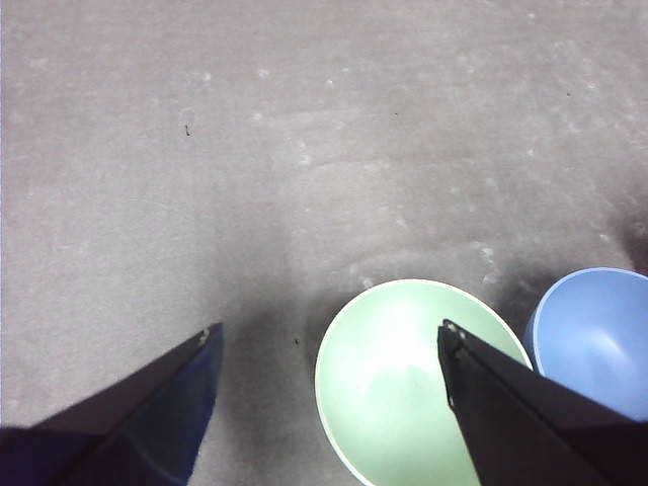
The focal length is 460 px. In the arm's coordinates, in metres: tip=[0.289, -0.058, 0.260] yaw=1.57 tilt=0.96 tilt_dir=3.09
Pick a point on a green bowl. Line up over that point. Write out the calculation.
Green bowl: at (388, 419)
Spot straight below the gripper: (308, 474)
Offset right in the picture ~ 0.060 m
Offset up in the picture ~ 0.036 m
Picture right, in the arm's axes = (cos(yaw), sin(yaw)) = (cos(1.57), sin(1.57)) = (0.001, 1.000)
Picture up, in the arm's axes = (-sin(yaw), cos(yaw)) = (-1.000, 0.001)
Move = offset right * picture right + offset up * picture up = 0.060 * (0.001, 1.000) + 0.036 * (-1.000, 0.001) = (-0.036, 0.060) m
Target = tip + move = (0.289, -0.058) + (-0.036, 0.060) = (0.253, 0.002) m
Distance to move = sqrt((-0.036)**2 + 0.060**2) = 0.070 m
Lined up to begin with (within 0.02 m)? 0.070 >= 0.02, so no
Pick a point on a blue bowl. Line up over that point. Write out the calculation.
Blue bowl: at (585, 338)
Spot straight below the gripper: (308, 474)
Offset right in the picture ~ 0.237 m
Offset up in the picture ~ 0.106 m
Picture right, in the arm's axes = (cos(yaw), sin(yaw)) = (cos(1.57), sin(1.57)) = (0.001, 1.000)
Picture up, in the arm's axes = (-sin(yaw), cos(yaw)) = (-1.000, 0.001)
Move = offset right * picture right + offset up * picture up = 0.237 * (0.001, 1.000) + 0.106 * (-1.000, 0.001) = (-0.106, 0.237) m
Target = tip + move = (0.289, -0.058) + (-0.106, 0.237) = (0.183, 0.179) m
Distance to move = sqrt((-0.106)**2 + 0.237**2) = 0.260 m
Lined up to begin with (within 0.02 m)? 0.260 >= 0.02, so no
